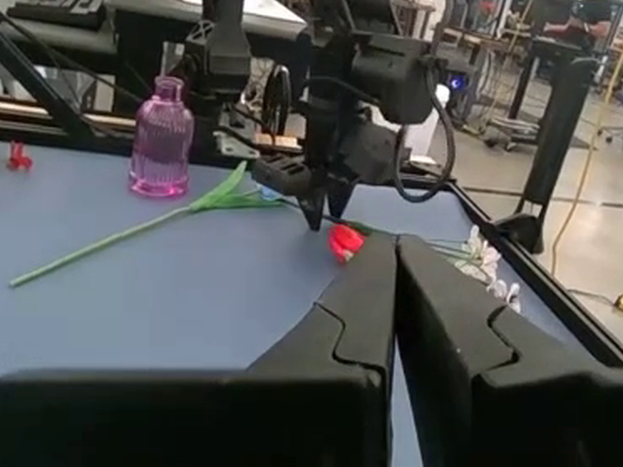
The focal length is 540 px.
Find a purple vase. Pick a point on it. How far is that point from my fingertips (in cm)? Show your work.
Where the fingertips would meet: pixel (396, 260), depth ≈ 10.9 cm
Purple vase: pixel (163, 118), depth ≈ 56.7 cm
Forward = object depth - fingertip depth = 56.7 - 10.9 = 45.8 cm
Right of the fingertips ≈ -20.1 cm
Down from the fingertips ≈ -7.2 cm
Total distance = √(forward² + right² + down²) = √(45.8² + (-20.1)² + (-7.2)²) = 50.5 cm
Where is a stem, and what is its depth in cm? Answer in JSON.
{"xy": [144, 226], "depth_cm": 52.3}
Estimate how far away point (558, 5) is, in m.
4.502
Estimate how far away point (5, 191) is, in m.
0.532
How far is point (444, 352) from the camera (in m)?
0.068
